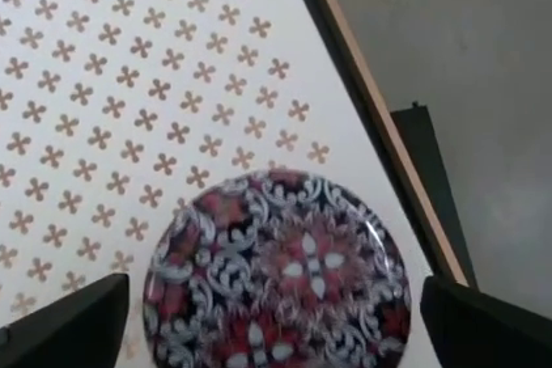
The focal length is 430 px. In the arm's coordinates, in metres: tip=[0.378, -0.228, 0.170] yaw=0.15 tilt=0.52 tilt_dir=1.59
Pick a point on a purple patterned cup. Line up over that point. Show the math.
Purple patterned cup: at (274, 321)
Where the gripper would land: (281, 295)
Gap right in the picture ≈ -0.005 m
Gap up in the picture ≈ -0.005 m
Picture right, in the arm's axes = (cos(yaw), sin(yaw)) = (cos(0.15), sin(0.15)) = (0.989, 0.149)
Picture up, in the arm's axes = (-sin(yaw), cos(yaw)) = (-0.149, 0.989)
Move = gap right · picture right + gap up · picture up = -0.005 · (0.989, 0.149) + (-0.005) · (-0.149, 0.989) = (-0.004, -0.006) m
New position = tip + move = (0.378, -0.228) + (-0.004, -0.006) = (0.374, -0.234) m
Length of the move = √((-0.004)² + (-0.006)²) = 0.007 m
Already lined up (within 0.02 m)? 0.007 < 0.02, so yes
